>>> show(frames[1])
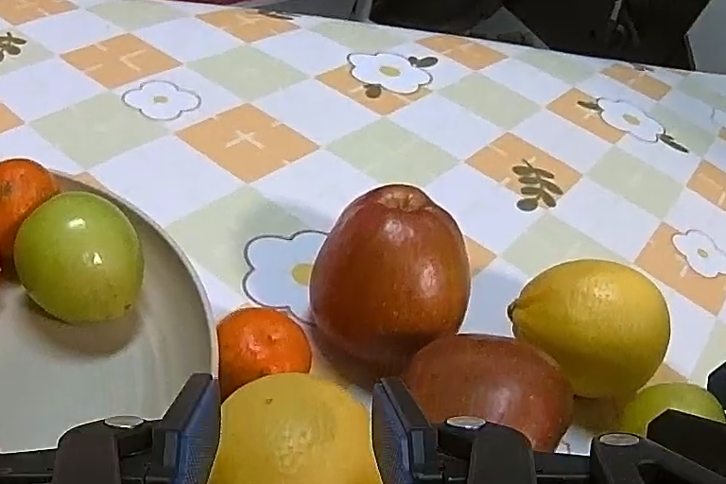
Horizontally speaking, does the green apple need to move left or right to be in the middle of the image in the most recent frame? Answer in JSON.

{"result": "right"}

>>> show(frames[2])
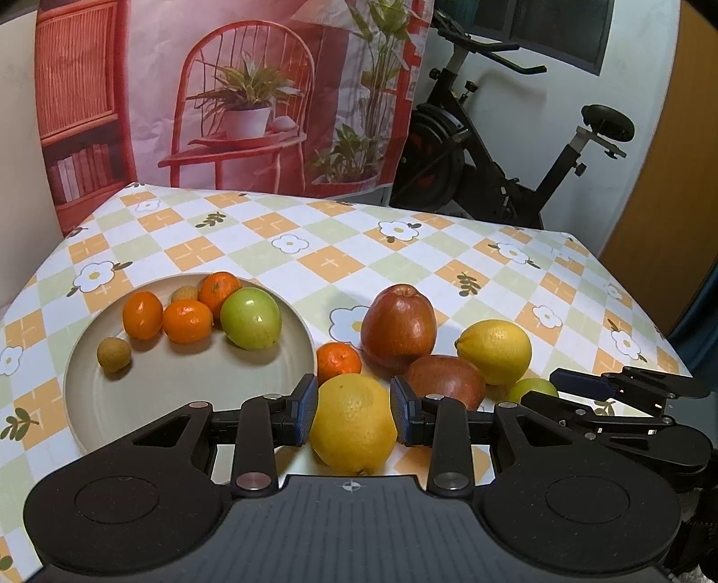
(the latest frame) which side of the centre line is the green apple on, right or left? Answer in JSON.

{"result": "left"}

